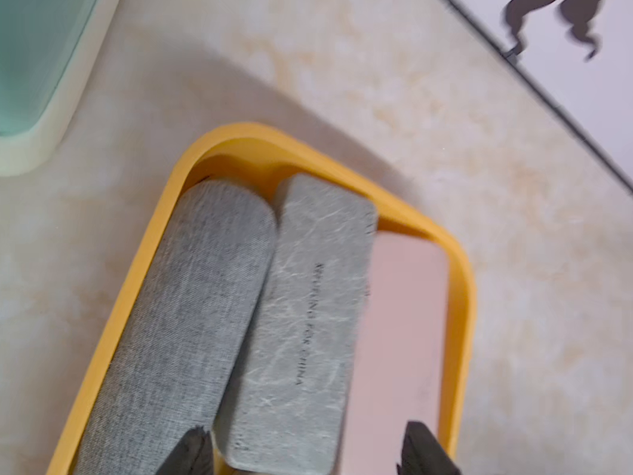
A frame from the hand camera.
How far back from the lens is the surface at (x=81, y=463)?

~181 mm

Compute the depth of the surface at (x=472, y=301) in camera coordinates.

~311 mm

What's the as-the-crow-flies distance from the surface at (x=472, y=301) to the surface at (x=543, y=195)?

~267 mm

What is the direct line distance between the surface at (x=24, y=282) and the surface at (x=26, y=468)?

~95 mm

